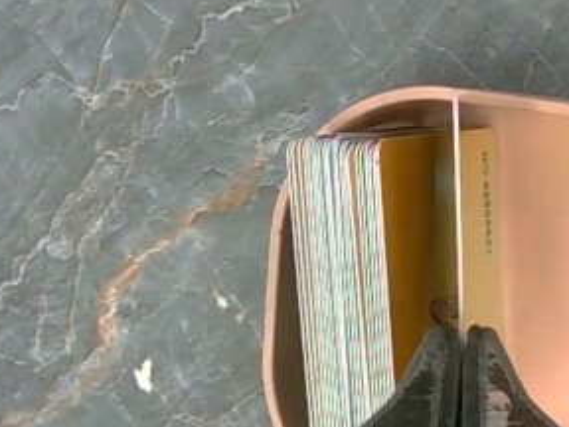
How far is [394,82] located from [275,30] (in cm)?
3.6

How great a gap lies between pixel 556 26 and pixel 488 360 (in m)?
0.11

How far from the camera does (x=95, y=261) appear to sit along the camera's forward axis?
276mm

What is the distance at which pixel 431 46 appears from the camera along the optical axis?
0.700 ft

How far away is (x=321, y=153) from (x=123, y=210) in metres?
0.12

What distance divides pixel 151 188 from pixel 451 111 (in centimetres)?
11.0

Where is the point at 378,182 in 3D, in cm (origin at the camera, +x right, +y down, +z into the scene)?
(1.8, -0.6, 16.0)

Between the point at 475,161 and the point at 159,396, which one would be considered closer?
the point at 475,161

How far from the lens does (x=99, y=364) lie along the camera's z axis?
0.921ft

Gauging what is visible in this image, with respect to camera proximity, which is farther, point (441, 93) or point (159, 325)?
point (159, 325)

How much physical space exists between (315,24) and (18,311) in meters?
0.14

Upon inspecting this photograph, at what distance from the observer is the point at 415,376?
0.375ft

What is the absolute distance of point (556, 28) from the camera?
0.645 ft

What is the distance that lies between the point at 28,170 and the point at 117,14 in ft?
0.19

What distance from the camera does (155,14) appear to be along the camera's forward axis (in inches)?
9.97

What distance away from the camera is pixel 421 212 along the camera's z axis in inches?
6.77

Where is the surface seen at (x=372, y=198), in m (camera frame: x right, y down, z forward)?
(0.017, -0.003, 0.162)

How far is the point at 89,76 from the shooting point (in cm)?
26.7

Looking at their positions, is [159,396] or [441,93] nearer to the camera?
[441,93]

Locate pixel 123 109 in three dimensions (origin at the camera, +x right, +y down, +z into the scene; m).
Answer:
(-0.044, -0.030, 0.263)

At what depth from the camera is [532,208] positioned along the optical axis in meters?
0.20
